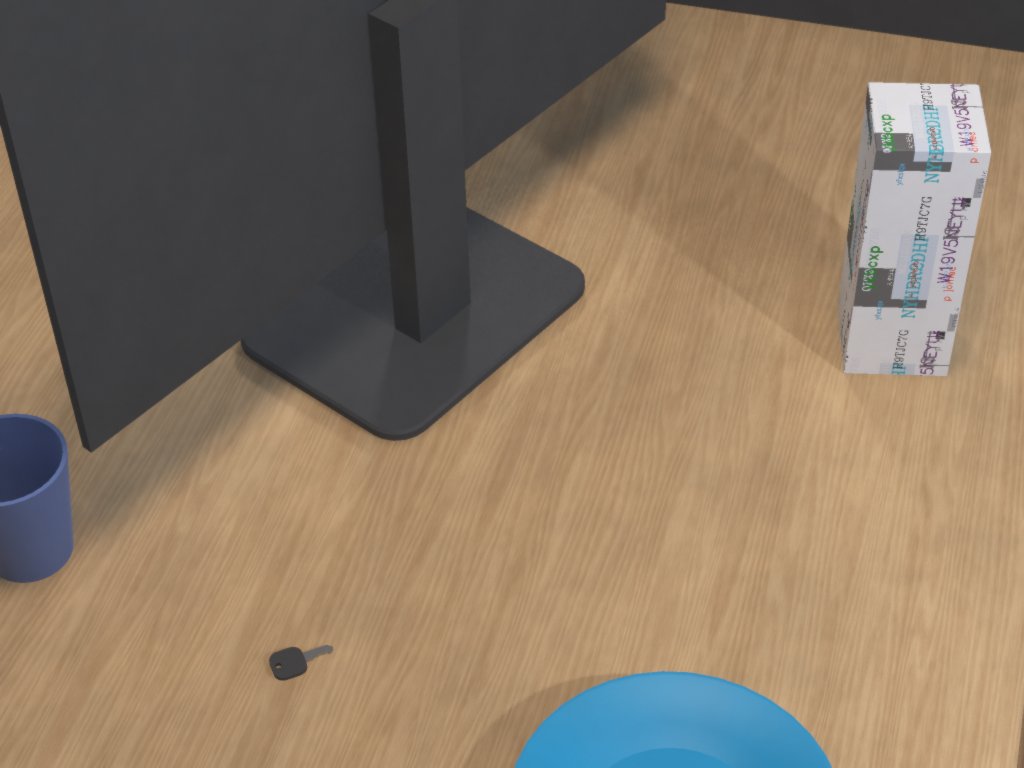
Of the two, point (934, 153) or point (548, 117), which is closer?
point (934, 153)

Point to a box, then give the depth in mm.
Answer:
(911,226), 1271 mm

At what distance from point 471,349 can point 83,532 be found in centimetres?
30.0

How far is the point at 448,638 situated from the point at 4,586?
11.46 inches

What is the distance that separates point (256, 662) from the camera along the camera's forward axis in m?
1.200

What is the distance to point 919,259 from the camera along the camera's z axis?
4.233 feet

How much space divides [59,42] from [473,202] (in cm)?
54.0

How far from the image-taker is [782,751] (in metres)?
1.129

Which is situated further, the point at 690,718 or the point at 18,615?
the point at 18,615

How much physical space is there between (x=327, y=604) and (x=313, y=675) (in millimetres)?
56

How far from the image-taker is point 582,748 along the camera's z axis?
113.7 centimetres

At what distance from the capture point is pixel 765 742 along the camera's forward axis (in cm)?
113.5

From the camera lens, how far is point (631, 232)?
4.863 ft

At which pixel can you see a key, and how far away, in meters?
(294,661), 1.197 meters

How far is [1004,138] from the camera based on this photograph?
155.5 cm

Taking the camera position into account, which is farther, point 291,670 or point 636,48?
point 636,48

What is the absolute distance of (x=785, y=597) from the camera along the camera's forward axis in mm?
1229

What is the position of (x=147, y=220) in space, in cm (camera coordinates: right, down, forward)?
(-21.3, -9.6, 113.2)

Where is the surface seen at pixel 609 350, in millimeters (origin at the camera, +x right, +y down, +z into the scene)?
(70, -24, 1391)
